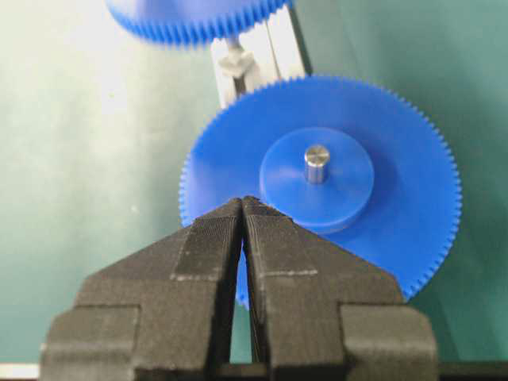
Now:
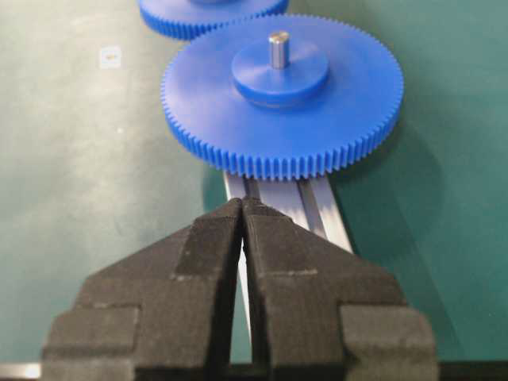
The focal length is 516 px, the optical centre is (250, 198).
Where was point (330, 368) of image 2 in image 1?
on the gripper
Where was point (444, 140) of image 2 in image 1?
[499, 228]
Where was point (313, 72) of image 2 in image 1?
[357, 191]
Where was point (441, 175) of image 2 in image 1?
[495, 280]
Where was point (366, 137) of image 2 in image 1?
[418, 285]
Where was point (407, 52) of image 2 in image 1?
[457, 89]
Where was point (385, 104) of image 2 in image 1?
[440, 232]
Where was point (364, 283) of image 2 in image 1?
on the gripper
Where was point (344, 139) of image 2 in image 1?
hidden
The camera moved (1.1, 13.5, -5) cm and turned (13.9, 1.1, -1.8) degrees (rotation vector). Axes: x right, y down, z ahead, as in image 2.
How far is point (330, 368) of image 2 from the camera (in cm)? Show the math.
Same point in image 1: it moves with the camera, so can't triangulate
Estimated depth ≈ 7.0 cm
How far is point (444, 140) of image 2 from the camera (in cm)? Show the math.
Same point in image 1: (499, 228)
Lens distortion: small
With the camera's turn undone = (499, 228) rotated by (-13.9, -1.1, 1.8) degrees = (495, 365)
Parallax in y = 365 - 140 = 225 px
Pixels from centre = 365 - 198 = 167 px
Depth = (focal length · move down - pixels from centre · move ahead) / parallax = (516 · 13.5 - 167 · (-5)) / 225 = (6966 - (-835)) / 225 = 7801 / 225 = 34.7 cm
